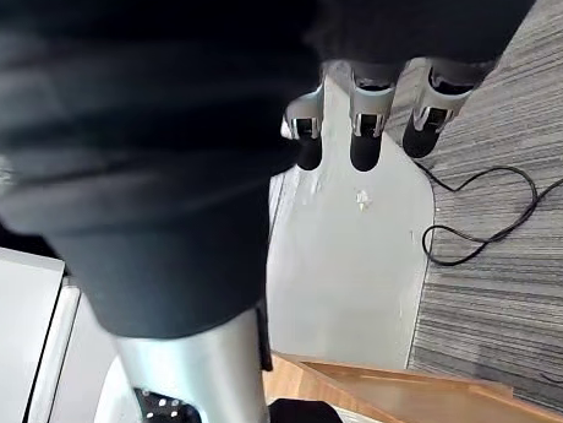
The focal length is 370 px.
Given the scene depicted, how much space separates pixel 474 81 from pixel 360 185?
0.57m

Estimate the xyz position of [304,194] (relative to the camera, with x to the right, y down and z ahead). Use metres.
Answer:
(0.036, -0.026, 0.589)

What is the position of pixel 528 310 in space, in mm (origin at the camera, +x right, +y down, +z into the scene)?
(408, 162, 570)

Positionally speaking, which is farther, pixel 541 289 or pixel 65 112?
pixel 541 289

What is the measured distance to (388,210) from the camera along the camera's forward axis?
0.71 meters

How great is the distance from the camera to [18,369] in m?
0.42

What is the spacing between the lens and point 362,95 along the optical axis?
0.14 meters

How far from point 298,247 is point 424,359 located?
0.39 meters

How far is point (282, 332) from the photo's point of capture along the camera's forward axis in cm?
53.7

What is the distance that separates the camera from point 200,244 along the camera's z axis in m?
0.05

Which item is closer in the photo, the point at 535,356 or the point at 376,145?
the point at 376,145

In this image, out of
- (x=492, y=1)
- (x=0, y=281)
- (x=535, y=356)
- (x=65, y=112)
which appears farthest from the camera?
(x=535, y=356)

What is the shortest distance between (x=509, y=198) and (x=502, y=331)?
250mm

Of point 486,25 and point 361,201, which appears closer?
point 486,25

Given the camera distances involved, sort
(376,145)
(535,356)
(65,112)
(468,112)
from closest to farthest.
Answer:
(65,112)
(376,145)
(535,356)
(468,112)

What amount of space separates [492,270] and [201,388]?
730 mm

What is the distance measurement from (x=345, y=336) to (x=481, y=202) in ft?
1.28

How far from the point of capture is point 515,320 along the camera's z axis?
1.909 feet

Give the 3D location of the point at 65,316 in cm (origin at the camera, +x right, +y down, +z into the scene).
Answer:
(-25.4, 12.5, 44.2)

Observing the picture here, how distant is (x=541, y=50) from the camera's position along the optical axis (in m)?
0.73

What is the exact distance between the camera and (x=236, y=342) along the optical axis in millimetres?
51

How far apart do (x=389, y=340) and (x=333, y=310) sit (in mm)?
165

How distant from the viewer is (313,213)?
0.60m
